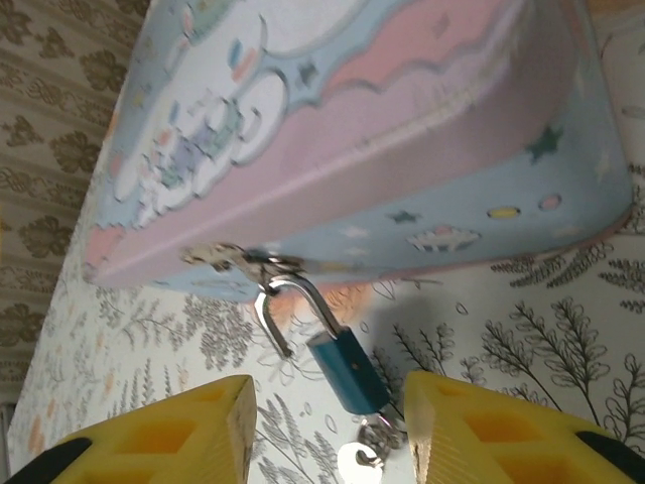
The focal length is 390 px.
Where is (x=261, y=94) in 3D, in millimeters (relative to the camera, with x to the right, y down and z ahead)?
(-13, -31, 83)

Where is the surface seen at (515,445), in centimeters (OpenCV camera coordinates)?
(2.9, 3.1, 6.0)

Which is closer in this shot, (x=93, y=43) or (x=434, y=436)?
(x=434, y=436)

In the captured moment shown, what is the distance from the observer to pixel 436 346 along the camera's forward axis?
120 millimetres

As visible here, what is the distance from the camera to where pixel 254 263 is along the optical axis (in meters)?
0.109

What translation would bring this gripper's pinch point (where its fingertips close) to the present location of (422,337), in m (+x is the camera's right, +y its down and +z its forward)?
(0.030, -0.005, 0.032)

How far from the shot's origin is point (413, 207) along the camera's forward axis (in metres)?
0.075

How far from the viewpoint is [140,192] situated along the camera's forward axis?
0.126 m

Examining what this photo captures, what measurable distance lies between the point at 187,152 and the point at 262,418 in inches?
4.66

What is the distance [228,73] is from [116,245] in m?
0.070

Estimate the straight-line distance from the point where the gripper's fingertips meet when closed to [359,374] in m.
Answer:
0.021

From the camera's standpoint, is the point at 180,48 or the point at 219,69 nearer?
the point at 219,69

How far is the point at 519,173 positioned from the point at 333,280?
8.5 cm

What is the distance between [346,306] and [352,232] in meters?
0.067

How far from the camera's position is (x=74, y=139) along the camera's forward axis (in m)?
0.620

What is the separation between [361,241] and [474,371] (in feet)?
0.169

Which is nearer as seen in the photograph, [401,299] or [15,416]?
[401,299]

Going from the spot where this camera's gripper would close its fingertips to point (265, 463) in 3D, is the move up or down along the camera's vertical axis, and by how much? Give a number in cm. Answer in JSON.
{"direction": "down", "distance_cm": 5.5}

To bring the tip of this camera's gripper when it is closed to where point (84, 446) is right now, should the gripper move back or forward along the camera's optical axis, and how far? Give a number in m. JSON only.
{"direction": "back", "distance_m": 0.030}

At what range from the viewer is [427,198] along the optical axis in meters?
0.071

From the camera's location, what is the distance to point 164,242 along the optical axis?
0.102m

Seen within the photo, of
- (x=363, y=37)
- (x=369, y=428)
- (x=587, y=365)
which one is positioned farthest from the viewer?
(x=369, y=428)

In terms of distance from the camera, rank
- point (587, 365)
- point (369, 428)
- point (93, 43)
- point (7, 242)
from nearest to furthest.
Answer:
point (587, 365) → point (369, 428) → point (7, 242) → point (93, 43)

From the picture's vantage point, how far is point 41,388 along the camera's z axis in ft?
1.507

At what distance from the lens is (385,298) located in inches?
5.48

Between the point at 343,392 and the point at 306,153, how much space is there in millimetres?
81

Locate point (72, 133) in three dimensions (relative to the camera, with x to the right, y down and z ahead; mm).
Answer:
(-402, -171, 618)
